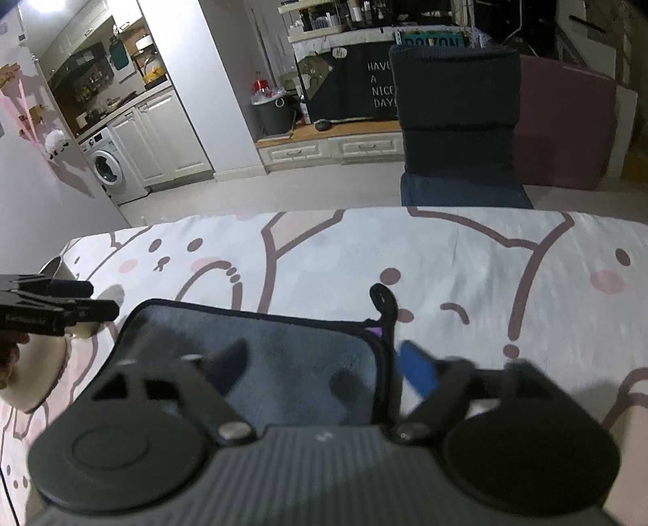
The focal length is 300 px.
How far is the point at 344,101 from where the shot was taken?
161.7cm

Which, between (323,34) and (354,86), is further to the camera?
(354,86)

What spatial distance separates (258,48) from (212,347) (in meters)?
2.261

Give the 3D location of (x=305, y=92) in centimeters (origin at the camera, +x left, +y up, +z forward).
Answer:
(11.2, 113.8, 163.0)

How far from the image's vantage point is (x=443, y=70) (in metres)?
0.627

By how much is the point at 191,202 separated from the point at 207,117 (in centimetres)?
66.7

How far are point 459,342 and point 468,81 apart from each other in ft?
2.547

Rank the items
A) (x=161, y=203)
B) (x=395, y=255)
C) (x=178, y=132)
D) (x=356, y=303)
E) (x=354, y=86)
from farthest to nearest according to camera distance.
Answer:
(x=161, y=203), (x=178, y=132), (x=354, y=86), (x=395, y=255), (x=356, y=303)

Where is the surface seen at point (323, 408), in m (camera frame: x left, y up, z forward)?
(0.000, -0.095, 0.203)

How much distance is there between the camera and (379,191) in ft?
5.292

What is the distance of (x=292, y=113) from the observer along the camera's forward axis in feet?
6.061

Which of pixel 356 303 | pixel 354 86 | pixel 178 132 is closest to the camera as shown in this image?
pixel 356 303

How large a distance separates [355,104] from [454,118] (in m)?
1.071

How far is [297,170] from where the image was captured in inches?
77.72

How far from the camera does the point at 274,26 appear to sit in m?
1.569

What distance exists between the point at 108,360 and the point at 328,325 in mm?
258

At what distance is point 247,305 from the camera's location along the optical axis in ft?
0.967

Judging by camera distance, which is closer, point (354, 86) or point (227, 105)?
point (354, 86)

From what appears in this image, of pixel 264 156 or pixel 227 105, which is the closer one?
pixel 227 105

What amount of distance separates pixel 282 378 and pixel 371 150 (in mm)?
1778

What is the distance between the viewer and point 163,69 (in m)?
1.539

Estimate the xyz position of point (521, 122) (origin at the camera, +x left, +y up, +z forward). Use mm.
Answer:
(-986, 765, 1121)

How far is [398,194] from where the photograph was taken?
1556 millimetres
